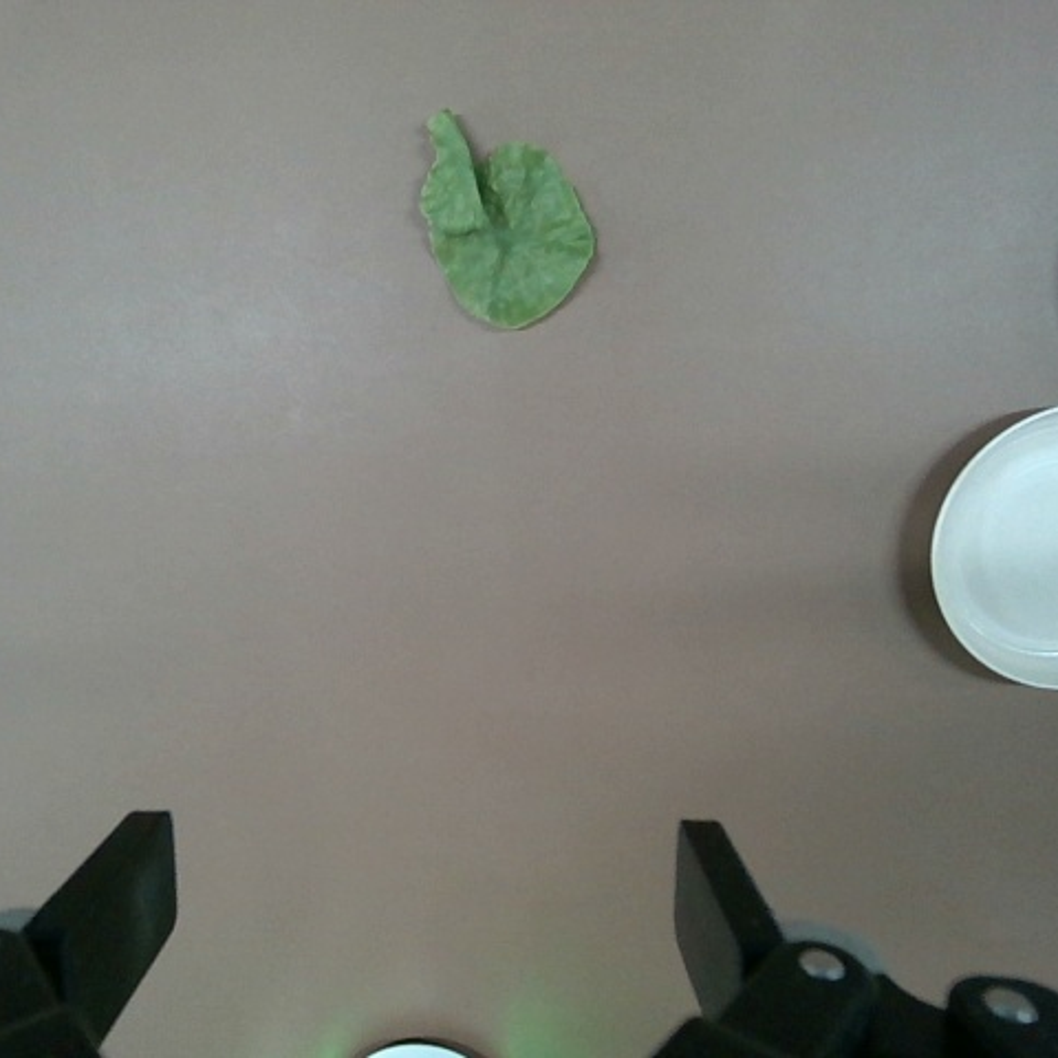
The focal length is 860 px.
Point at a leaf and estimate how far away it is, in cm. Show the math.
Location: (510, 230)
Edges: (430, 243), (565, 180)
Apparent size = sqrt((565 - 430)^2 + (243 - 180)^2) = 149 px
True size: about 9.9 cm
Depth = focal length * true size / apparent size = 860 * 9.9 / 149 = 57.1 cm
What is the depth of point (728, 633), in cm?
61.8
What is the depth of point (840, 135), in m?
0.55
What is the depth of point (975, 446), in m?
0.58
